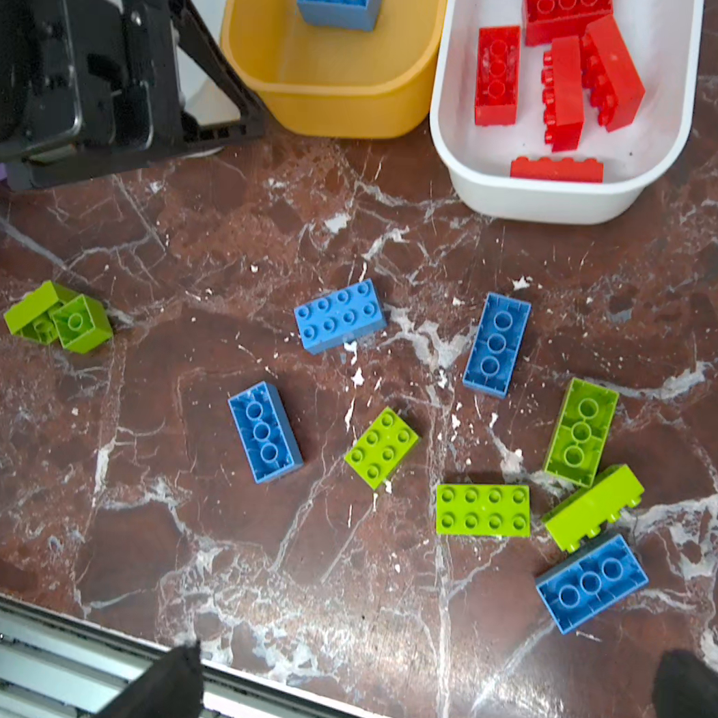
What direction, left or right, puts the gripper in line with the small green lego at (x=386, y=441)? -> My answer: left.
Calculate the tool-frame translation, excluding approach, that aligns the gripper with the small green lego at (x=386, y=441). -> Move 2.2 cm left and 8.3 cm down.
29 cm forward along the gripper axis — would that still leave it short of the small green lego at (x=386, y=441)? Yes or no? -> No.
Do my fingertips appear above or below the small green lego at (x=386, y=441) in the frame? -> In the frame, the fingertips are below the small green lego at (x=386, y=441).
